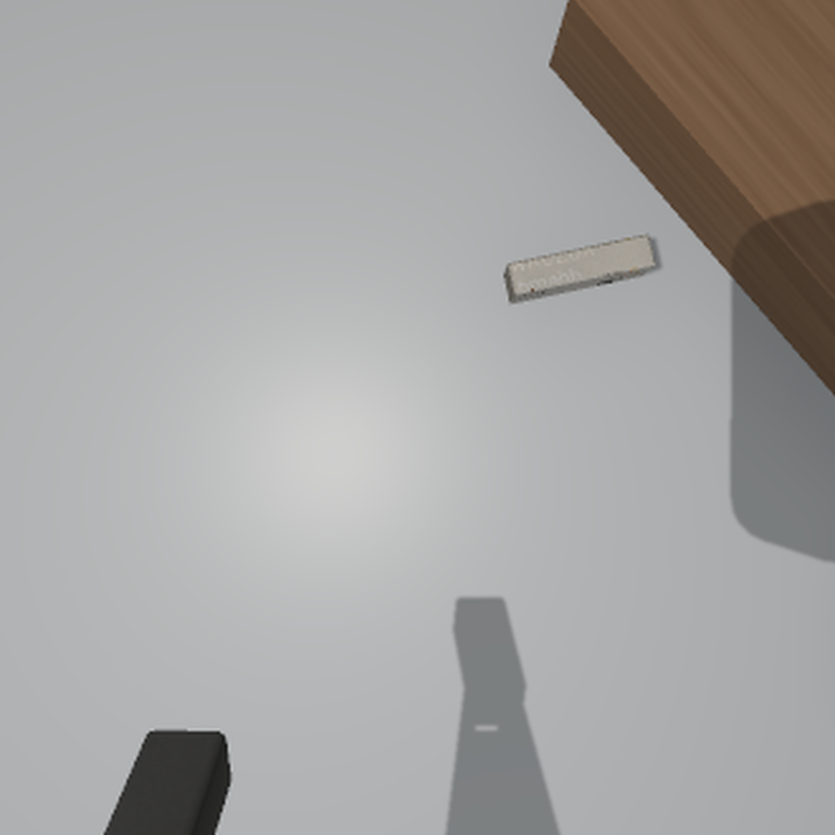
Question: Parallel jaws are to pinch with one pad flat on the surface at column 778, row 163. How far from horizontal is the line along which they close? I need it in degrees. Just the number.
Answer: 90

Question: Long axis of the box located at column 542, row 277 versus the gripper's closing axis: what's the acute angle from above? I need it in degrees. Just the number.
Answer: 13

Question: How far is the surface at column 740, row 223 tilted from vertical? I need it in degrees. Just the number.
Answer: 0

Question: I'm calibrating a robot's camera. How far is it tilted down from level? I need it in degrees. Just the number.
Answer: 88

